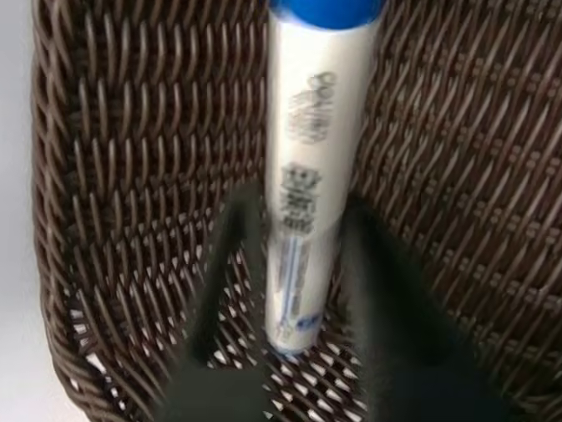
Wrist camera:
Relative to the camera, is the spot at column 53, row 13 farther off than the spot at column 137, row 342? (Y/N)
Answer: N
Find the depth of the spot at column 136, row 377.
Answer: approx. 20.1 cm
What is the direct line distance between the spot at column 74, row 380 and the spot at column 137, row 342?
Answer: approx. 2.7 cm
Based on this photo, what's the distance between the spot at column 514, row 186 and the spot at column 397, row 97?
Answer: approx. 5.0 cm
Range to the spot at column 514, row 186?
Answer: approx. 17.1 cm
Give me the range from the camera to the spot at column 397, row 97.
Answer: approx. 19.2 cm
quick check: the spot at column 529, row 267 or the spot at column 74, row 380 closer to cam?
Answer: the spot at column 529, row 267
